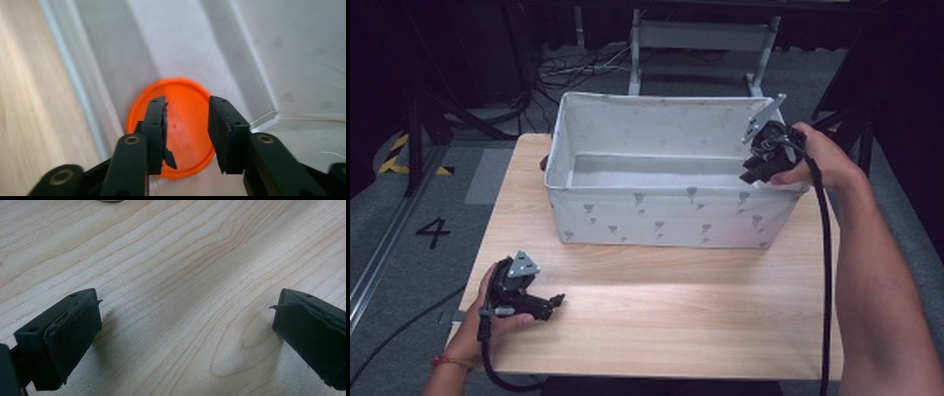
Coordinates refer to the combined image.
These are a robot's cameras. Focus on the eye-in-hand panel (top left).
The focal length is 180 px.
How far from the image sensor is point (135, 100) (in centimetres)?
27.7

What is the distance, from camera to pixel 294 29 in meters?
0.252

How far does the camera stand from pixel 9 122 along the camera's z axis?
9.49 inches

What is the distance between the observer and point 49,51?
0.260m

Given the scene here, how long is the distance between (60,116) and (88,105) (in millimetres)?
40

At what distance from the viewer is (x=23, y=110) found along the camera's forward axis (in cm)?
24.6

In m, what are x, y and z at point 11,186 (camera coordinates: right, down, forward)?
(-0.216, 0.118, 0.236)

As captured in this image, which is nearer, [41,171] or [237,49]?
[41,171]

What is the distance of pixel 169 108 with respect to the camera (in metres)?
0.262

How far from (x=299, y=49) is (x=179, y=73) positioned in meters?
0.179

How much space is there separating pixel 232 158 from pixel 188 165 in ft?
0.632

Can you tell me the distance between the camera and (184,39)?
0.302m

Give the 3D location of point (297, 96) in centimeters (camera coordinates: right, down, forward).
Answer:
(19.8, -0.2, 28.0)

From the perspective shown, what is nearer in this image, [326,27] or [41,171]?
[326,27]

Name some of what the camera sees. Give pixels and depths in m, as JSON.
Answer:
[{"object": "orange disc", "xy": [185, 112], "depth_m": 0.263}]

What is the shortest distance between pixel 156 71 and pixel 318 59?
0.748 ft

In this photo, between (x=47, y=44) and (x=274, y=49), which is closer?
(x=47, y=44)

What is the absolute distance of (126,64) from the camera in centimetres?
27.9
